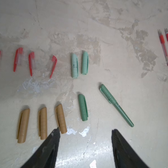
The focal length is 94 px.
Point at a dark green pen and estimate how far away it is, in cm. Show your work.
Pixel: (116, 104)
Edges: (100, 85), (131, 127)
Size in pixels = √((131 - 100)² + (127 - 85)²) = 52 px
Actual size ≈ 13.8 cm
Depth = focal length · actual size / size in pixels = 94 · 13.8 / 52 = 24.9 cm
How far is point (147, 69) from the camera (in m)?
0.32
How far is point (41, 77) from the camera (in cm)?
21.6
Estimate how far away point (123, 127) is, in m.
0.26
